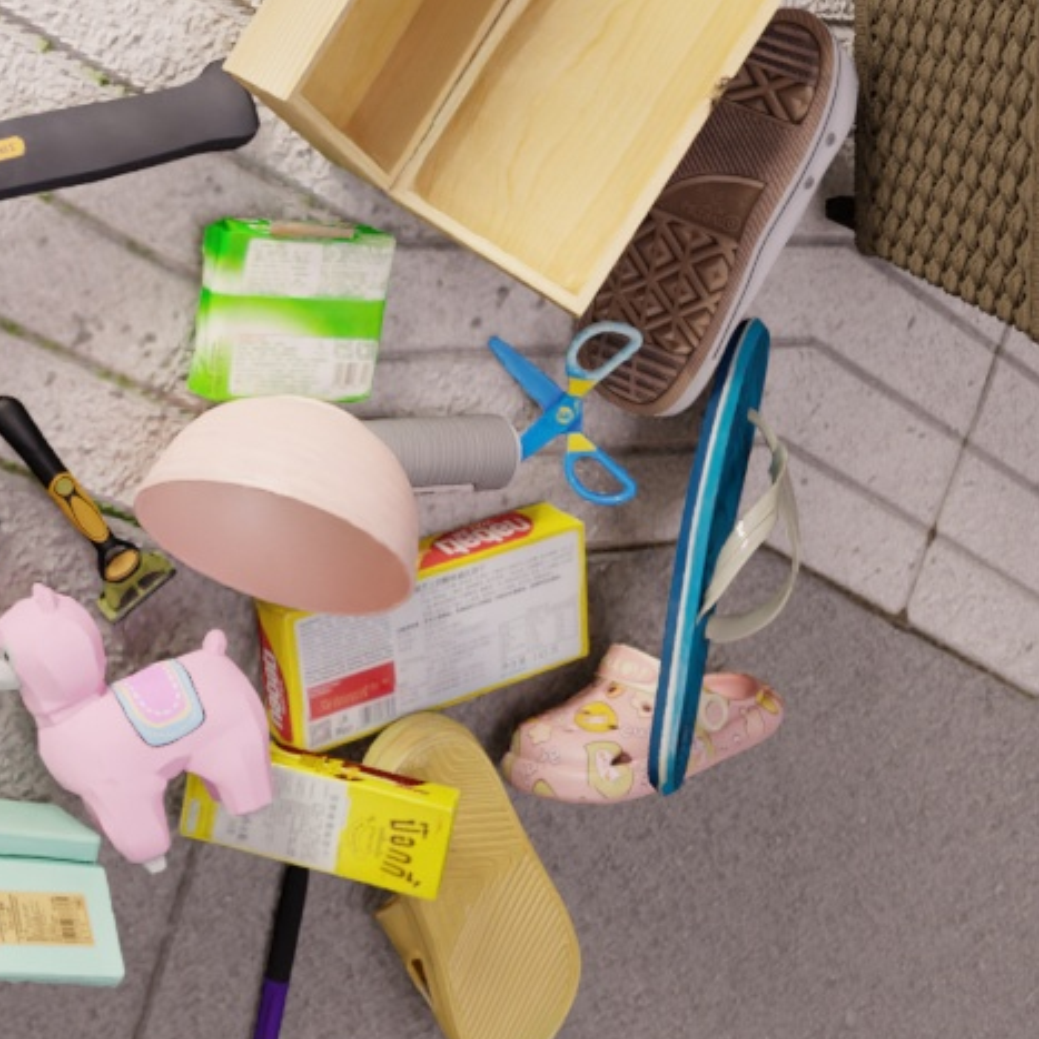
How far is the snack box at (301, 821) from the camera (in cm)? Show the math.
Edge pixels: (186, 780), (449, 846)
Physical span parallel to the image plane ≈ 15.0 cm
Span in pixels = √((449 − 186)² + (846 − 780)²) = 271 px
Focal length ≈ 2040 px
Distance from the camera = focal length × physical span / span in pixels = 2040 × 15.0 / 271 = 112.9 cm
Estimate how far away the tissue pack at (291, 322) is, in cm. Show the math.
Edge pixels: (196, 310), (385, 310)
Physical span parallel to the image plane ≈ 10.0 cm
Span in pixels = 385 − 196 = 189 px
Distance from the camera = focal length × physical span / span in pixels = 2040 × 10.0 / 189 = 107.9 cm
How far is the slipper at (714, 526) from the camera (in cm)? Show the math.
Edge pixels: (751, 318), (654, 790)
Physical span parallel to the image plane ≈ 28.2 cm
Span in pixels = √((751 − 654)² + (790 − 318)²) = 482 px
Distance from the camera = focal length × physical span / span in pixels = 2040 × 28.2 / 482 = 119.4 cm
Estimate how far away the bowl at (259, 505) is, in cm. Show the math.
Edge pixels: (134, 509), (417, 509)
Physical span parallel to the image plane ≈ 14.7 cm
Span in pixels = 417 − 134 = 283 px
Distance from the camera = focal length × physical span / span in pixels = 2040 × 14.7 / 283 = 106.0 cm
